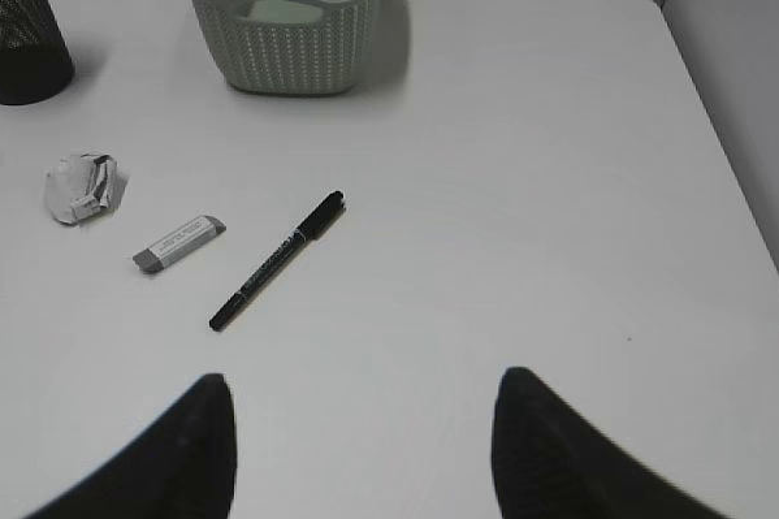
### Reading the photo left to right like a line of English text, do you come to the small white-grey waste paper near <81, 182> after or before the photo's centre?
Before

### Suppose the small white-grey waste paper near <81, 182> moved straight down the image without any sideways drift. Would it end up in the left half of the frame?
Yes

